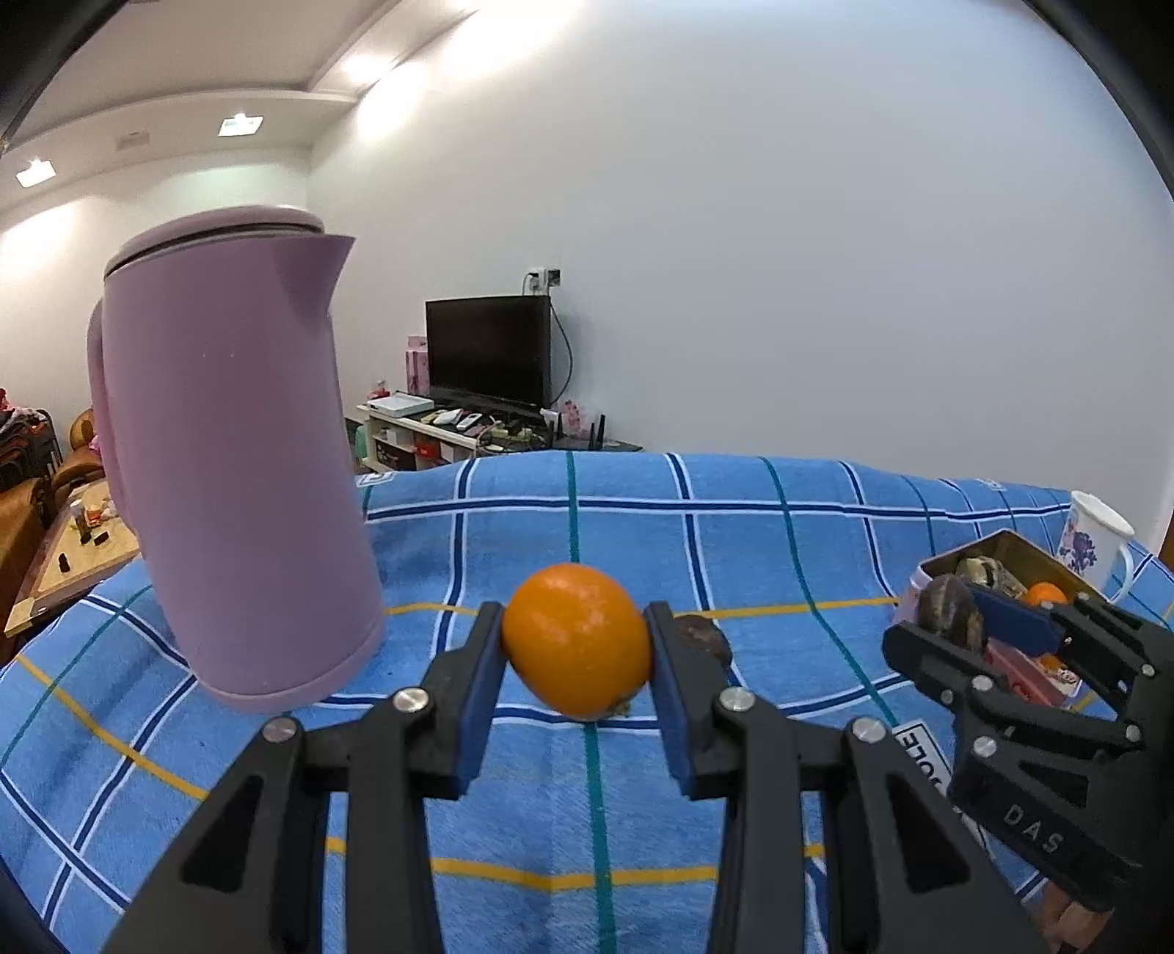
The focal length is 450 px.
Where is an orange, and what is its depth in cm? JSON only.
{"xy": [577, 641], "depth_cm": 9.6}
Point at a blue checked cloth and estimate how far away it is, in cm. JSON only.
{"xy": [572, 846], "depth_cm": 13.2}
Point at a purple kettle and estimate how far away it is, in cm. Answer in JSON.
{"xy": [213, 376], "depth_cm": 12.3}
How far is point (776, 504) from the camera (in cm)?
31.2
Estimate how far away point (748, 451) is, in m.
1.399
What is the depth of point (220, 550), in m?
0.145
